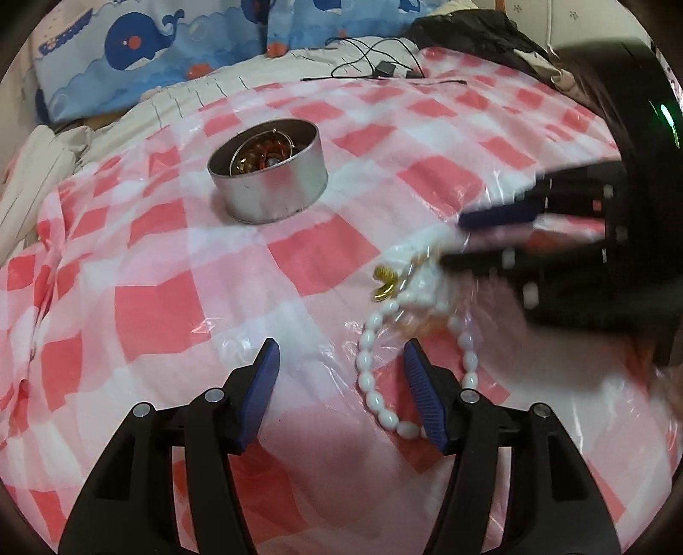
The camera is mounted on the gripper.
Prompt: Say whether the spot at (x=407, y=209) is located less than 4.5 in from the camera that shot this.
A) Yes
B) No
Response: B) No

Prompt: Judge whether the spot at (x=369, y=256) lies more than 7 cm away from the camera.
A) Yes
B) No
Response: A) Yes

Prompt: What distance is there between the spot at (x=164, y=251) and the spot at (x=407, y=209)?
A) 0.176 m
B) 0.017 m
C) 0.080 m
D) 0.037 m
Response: A) 0.176 m

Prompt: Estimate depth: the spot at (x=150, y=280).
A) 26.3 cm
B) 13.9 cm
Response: B) 13.9 cm

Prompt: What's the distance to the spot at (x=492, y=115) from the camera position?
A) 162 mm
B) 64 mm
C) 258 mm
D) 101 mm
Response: C) 258 mm

